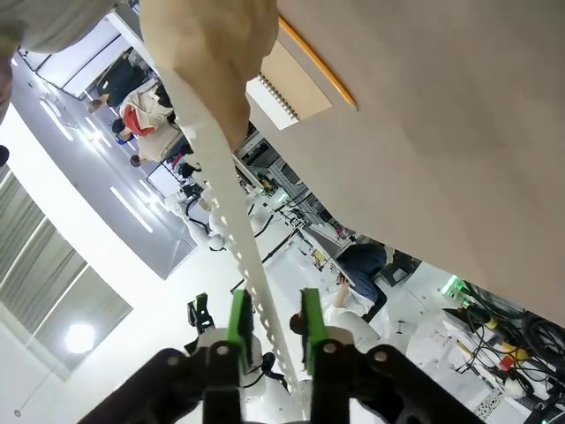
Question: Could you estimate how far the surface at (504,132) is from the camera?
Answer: Looks like 185 millimetres.

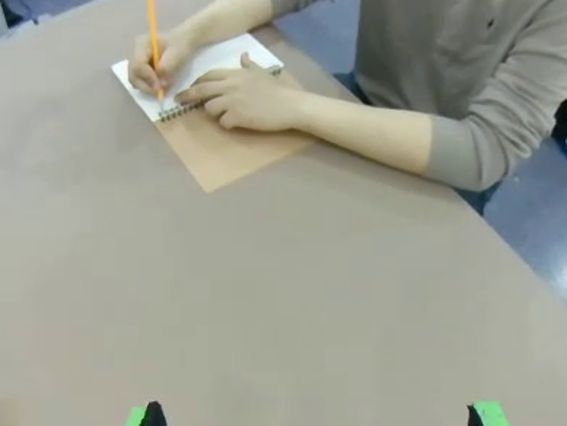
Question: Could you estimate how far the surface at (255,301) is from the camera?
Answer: Looks like 544 millimetres.

